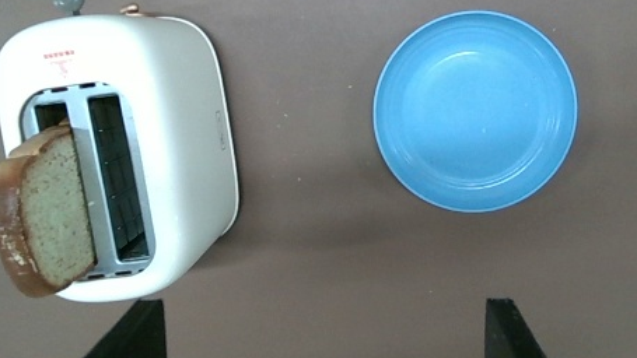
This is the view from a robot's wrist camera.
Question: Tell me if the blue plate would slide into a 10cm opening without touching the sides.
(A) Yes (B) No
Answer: B

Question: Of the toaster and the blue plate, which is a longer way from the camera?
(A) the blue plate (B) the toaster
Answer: A

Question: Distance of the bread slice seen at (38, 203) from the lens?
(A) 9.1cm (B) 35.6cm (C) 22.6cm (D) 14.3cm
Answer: B

